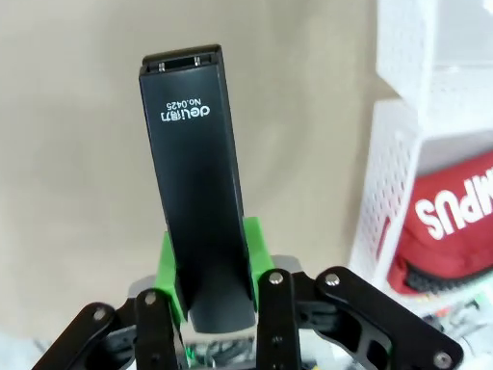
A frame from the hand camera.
**Question:** What's the stapler at (194, 187)'s width? Round it. Spell it out.
**Answer:** one inch

**Question:** depth from camera for the stapler at (194, 187)
Round it. Spell it out.
**Answer:** five inches

